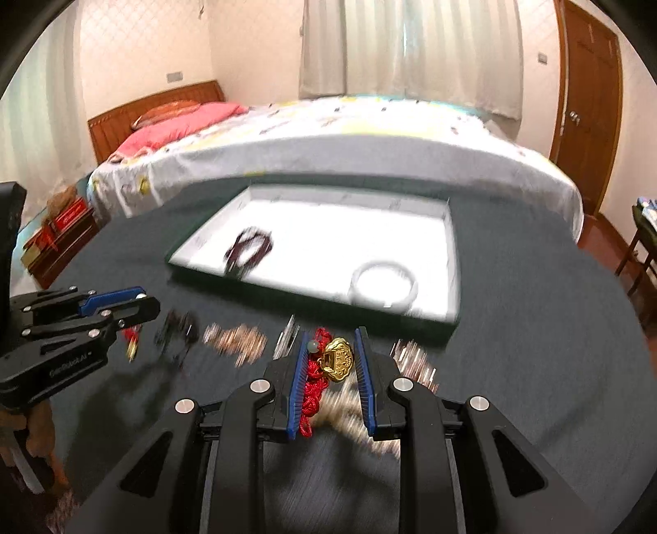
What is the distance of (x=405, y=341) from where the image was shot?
7.91 inches

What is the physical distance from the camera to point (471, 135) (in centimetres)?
52.7

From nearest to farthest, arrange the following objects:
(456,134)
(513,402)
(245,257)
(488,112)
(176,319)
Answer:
(513,402), (176,319), (245,257), (456,134), (488,112)

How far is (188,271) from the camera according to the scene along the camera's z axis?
0.825 ft

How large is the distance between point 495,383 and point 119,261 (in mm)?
547

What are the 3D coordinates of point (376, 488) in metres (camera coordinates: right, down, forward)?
(0.029, 0.139, 0.118)

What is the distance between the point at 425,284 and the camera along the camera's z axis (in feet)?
0.807

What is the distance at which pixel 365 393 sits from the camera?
7.9 centimetres

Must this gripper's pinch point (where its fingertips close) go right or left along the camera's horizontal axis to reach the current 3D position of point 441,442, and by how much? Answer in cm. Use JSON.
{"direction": "right", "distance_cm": 2.8}

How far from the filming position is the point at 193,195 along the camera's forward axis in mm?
512

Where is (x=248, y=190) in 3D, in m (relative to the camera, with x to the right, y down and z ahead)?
(-0.143, -0.146, 0.400)

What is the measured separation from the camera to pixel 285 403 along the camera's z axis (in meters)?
0.073

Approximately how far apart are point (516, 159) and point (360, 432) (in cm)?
57.2

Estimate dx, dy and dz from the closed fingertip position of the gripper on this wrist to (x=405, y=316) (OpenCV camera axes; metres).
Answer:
(0.057, -0.004, 0.062)

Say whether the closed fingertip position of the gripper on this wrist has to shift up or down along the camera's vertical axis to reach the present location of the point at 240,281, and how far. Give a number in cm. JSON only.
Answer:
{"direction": "up", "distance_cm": 3.1}

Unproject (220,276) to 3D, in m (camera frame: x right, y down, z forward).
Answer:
(-0.109, 0.001, 0.231)

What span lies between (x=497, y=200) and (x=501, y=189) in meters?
0.046

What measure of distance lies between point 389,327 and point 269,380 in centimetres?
14.6

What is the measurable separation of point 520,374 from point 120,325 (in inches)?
12.04

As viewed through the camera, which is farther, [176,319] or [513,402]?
[176,319]

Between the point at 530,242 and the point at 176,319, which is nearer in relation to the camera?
the point at 176,319

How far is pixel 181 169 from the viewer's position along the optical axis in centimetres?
65.0

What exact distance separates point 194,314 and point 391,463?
0.230m

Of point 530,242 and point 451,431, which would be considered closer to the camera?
point 451,431

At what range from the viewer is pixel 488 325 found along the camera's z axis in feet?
0.669

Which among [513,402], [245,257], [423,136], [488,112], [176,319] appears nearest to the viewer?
[513,402]

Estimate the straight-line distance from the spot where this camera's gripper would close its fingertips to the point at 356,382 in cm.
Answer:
6.5
